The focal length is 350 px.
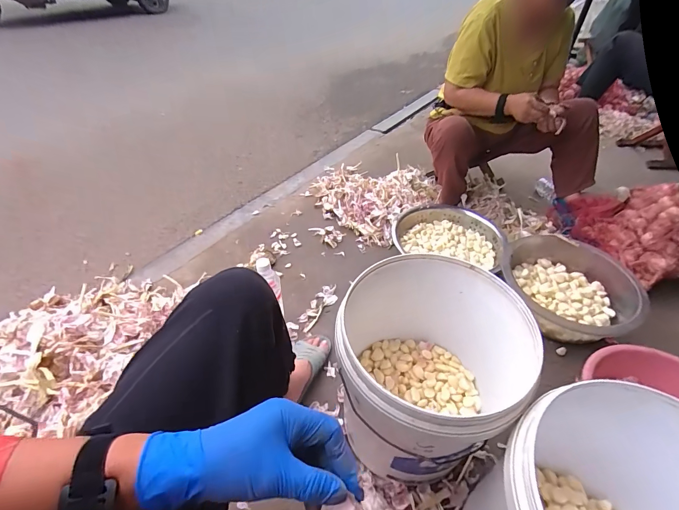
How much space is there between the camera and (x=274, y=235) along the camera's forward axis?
1.207 metres

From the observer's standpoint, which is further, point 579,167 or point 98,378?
point 579,167

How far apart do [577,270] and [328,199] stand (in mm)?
858

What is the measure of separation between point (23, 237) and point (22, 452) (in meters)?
1.188

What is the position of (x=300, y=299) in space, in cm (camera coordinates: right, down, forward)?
(-11.4, 13.1, 101.3)

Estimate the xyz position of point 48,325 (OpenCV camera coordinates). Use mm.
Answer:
(-657, 159, 782)

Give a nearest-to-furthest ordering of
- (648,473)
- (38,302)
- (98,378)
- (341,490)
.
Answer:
(341,490) → (648,473) → (98,378) → (38,302)

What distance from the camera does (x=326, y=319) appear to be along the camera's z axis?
97.3 centimetres

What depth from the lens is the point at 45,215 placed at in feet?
3.890

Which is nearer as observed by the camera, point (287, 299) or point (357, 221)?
point (287, 299)

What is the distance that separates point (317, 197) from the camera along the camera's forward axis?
137.6 centimetres

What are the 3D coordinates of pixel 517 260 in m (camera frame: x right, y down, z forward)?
(0.566, 0.017, 1.098)

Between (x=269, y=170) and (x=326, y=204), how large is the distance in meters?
0.441

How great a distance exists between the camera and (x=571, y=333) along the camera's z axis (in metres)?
0.883

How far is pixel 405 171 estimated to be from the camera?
4.372 feet

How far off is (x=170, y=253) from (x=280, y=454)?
39.22 inches

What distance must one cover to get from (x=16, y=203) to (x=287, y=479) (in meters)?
1.453

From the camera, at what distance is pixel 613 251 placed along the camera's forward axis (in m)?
1.078

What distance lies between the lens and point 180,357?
1.227 feet

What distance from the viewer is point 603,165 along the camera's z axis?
1579mm

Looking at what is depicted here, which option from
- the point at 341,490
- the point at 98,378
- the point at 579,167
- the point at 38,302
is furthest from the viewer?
the point at 579,167

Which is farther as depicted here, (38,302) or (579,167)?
(579,167)

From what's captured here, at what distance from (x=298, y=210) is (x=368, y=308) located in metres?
0.690
